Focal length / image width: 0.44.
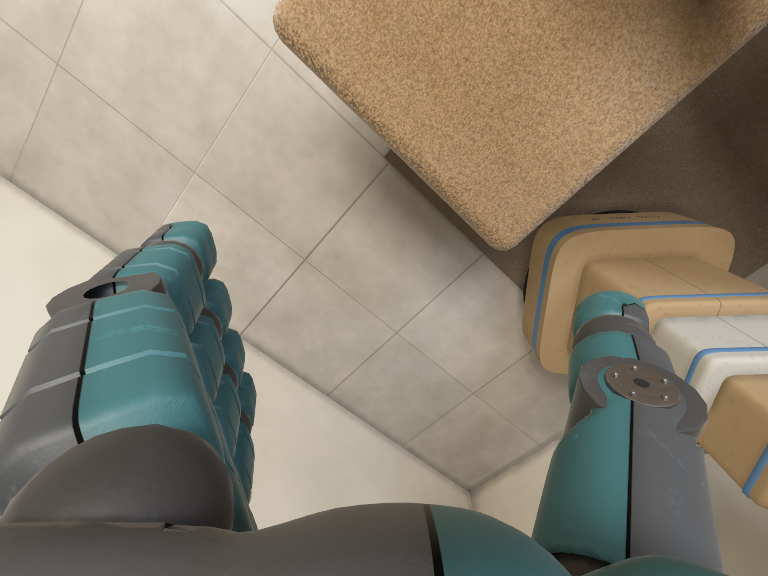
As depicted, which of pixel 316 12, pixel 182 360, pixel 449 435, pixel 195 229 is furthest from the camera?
pixel 449 435

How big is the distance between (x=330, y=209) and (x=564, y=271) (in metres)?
0.760

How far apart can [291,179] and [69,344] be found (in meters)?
1.165

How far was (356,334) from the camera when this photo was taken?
4.583ft

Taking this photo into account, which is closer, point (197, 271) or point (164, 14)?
point (197, 271)

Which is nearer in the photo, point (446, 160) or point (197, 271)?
point (197, 271)

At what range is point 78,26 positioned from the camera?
0.983m

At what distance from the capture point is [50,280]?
1045 millimetres

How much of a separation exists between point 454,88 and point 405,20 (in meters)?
0.125

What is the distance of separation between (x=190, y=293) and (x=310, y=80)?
1102 mm

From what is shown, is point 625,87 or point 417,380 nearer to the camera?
point 625,87

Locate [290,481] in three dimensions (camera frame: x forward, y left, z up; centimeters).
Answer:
(113.9, 30.3, -62.7)

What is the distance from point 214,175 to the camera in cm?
114.8

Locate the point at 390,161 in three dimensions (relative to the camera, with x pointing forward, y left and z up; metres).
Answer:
(1.104, -0.020, 0.397)

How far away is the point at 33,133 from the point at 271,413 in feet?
3.882

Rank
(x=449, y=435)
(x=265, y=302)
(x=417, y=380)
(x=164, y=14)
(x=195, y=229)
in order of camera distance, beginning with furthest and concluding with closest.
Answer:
(x=449, y=435) → (x=417, y=380) → (x=265, y=302) → (x=164, y=14) → (x=195, y=229)

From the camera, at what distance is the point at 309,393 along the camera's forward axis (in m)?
1.477

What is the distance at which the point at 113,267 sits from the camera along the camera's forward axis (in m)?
0.103

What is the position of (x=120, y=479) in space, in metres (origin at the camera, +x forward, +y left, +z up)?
(0.042, 0.031, -0.023)

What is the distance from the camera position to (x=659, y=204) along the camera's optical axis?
1.135 m

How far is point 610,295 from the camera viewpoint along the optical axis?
0.157 metres

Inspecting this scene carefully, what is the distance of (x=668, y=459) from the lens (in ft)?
0.269

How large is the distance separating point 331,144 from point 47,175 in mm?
956
